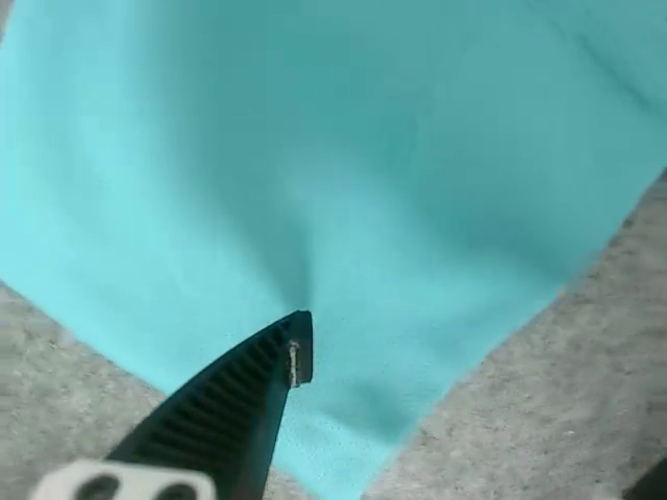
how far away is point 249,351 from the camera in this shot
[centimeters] Point 249,351 has a depth from the camera of 11.2 cm.
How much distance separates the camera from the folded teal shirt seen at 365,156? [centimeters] The camera is separated from the folded teal shirt seen at 365,156 by 13.9 cm.
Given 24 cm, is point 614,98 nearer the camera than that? yes
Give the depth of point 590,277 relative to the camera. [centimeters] The z-distance from the camera to point 590,277 is 15.2 cm.
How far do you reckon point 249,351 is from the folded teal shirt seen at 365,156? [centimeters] The actual distance between point 249,351 and the folded teal shirt seen at 365,156 is close to 6.5 cm.
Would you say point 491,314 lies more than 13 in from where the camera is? no
